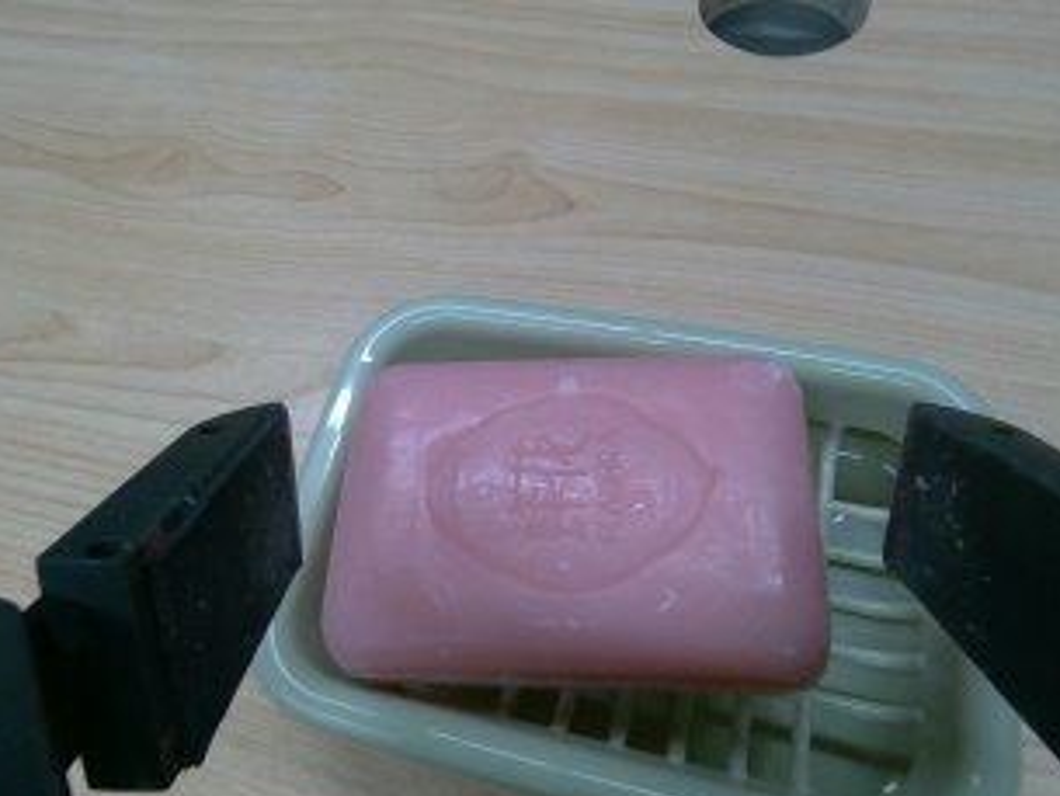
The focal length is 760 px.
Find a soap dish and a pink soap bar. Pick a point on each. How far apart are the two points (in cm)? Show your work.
Soap dish: pixel (877, 752), depth: about 11.8 cm
Pink soap bar: pixel (575, 543), depth: about 11.5 cm
Gap in the image plane: about 5.8 cm
Depth gap = 11.8 - 11.5 = 0.3 cm
Distance = sqrt(gap in the image plane^2 + depth gap^2) = sqrt(5.8^2 + 0.3^2) = 5.8 cm
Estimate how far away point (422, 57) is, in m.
0.238
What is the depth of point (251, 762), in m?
0.148
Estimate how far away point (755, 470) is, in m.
0.117
